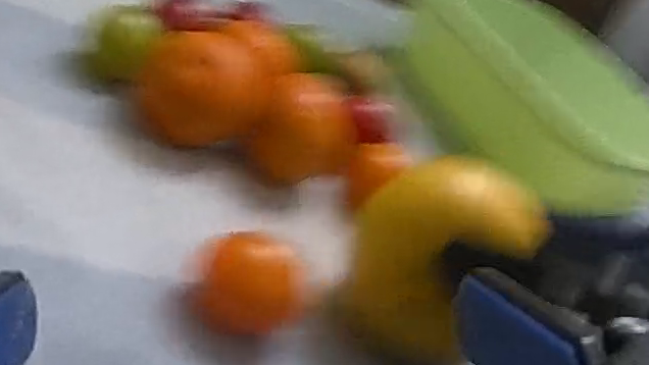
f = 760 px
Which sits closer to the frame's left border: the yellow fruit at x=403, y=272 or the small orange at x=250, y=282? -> the small orange
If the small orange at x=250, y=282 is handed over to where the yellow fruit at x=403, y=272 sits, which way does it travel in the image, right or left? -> right
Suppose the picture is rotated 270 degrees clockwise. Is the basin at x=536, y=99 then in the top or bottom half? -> top
